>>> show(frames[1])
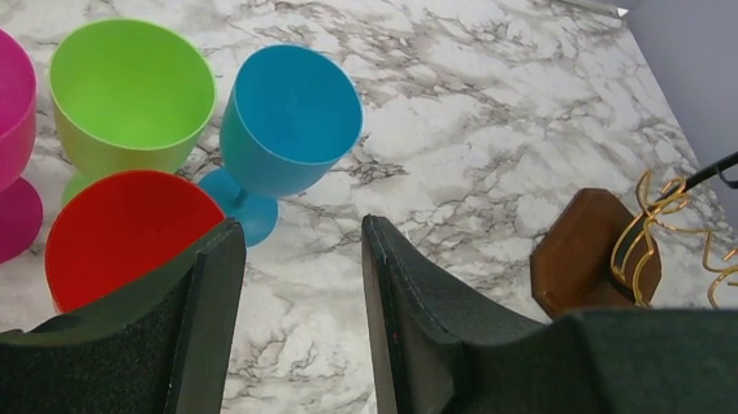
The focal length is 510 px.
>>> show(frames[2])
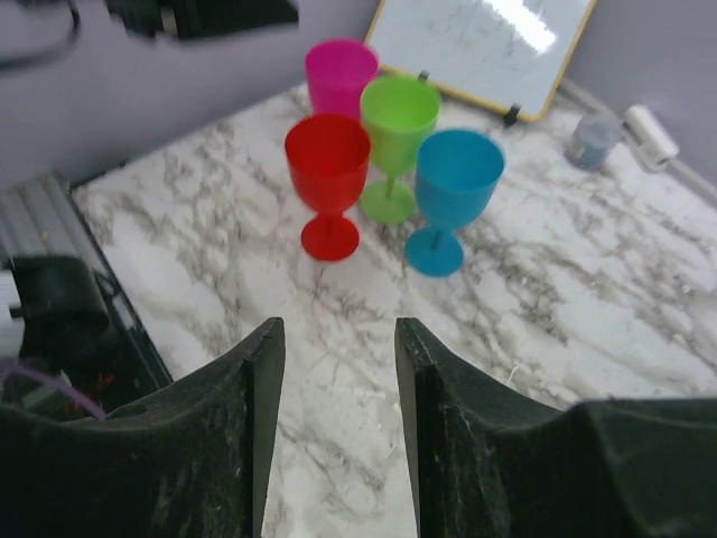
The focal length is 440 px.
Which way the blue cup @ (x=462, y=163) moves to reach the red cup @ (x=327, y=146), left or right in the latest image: left.
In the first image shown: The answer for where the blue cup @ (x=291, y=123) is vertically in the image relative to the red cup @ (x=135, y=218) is up.
